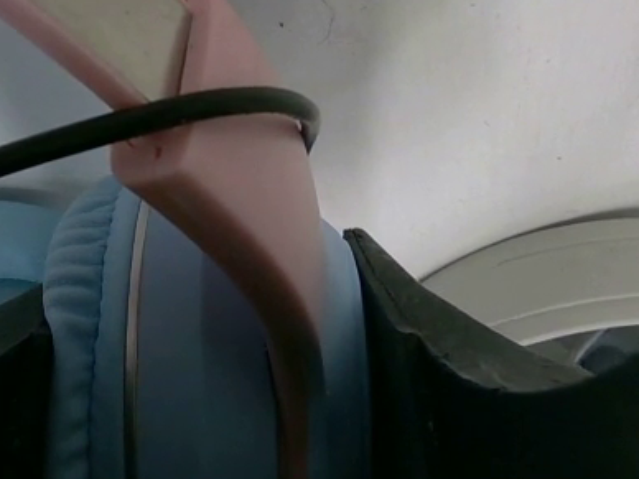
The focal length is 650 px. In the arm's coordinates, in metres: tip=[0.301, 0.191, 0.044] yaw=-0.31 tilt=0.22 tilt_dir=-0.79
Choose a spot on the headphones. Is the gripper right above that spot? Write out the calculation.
Headphones: pixel (163, 432)
Spot straight below the gripper: (221, 127)
Gap right in the picture ≈ -0.018 m
Gap up in the picture ≈ 0.044 m (as if seen from straight overhead; perspective puts the point's pixel below the landing spot)
Picture right, in the arm's axes = (cos(yaw), sin(yaw)) = (cos(-0.31), sin(-0.31)) = (0.952, -0.305)
Picture up, in the arm's axes = (-sin(yaw), cos(yaw)) = (0.305, 0.952)
Move = gap right × picture right + gap up × picture up = -0.018 × (0.952, -0.305) + 0.044 × (0.305, 0.952) = (-0.004, 0.047) m
Goal = tip + move = (0.301, 0.191) + (-0.004, 0.047) = (0.297, 0.238) m
Length of the move = √((-0.004)² + 0.047²) = 0.047 m
Lined up (within 0.02 m)? 0.047 ≥ 0.02, so no
